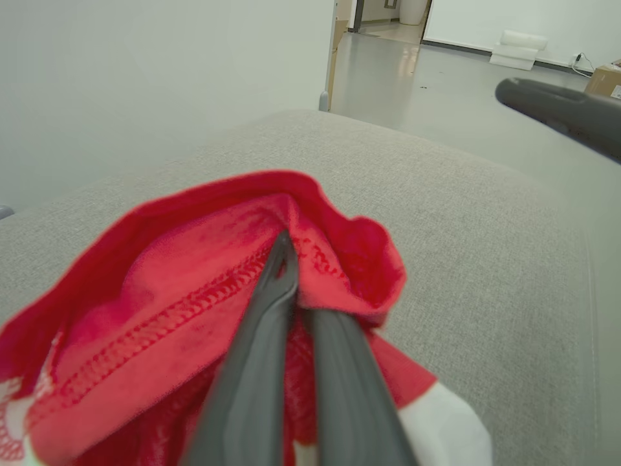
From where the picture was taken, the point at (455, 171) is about 0.423m away.
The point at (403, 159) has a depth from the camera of 0.433m.
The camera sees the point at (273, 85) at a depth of 0.864m.
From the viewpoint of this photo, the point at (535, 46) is 2.915m away.
